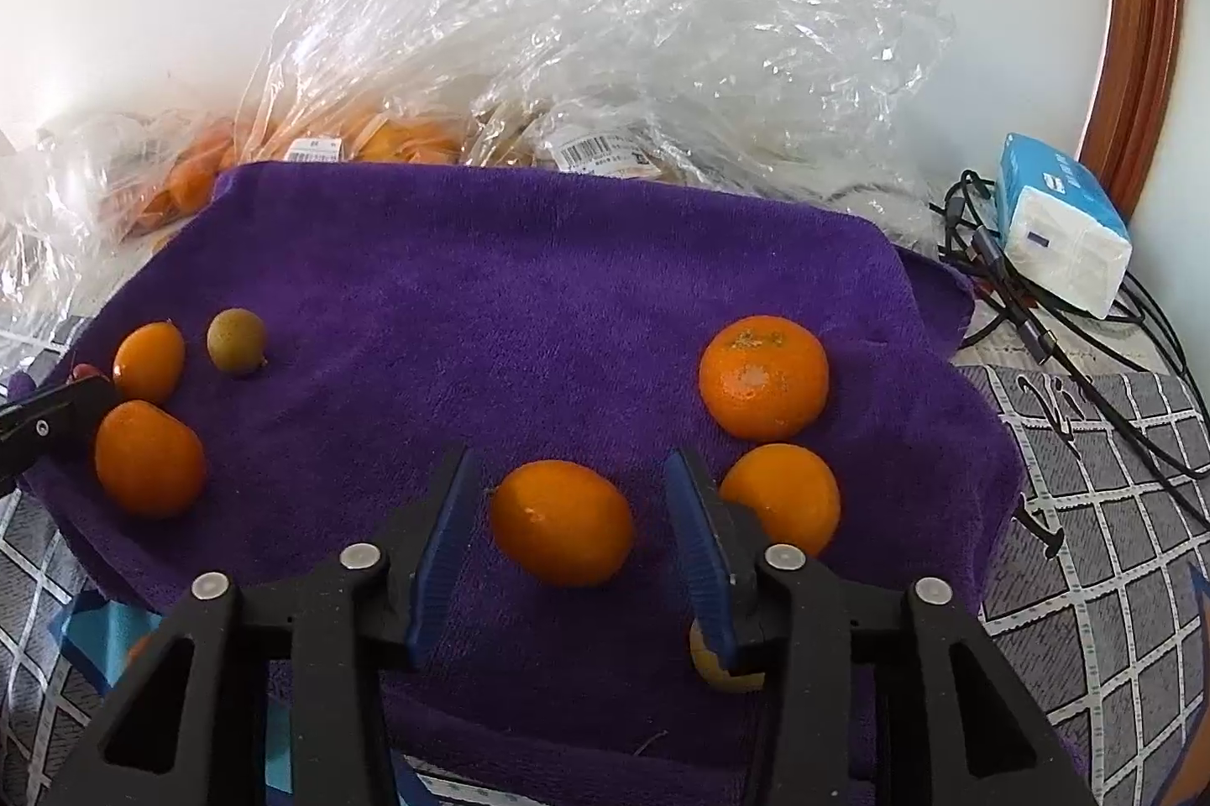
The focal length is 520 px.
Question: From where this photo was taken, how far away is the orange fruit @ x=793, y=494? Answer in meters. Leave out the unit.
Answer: 0.114

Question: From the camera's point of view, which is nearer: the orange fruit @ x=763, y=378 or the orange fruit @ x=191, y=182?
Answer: orange fruit @ x=763, y=378

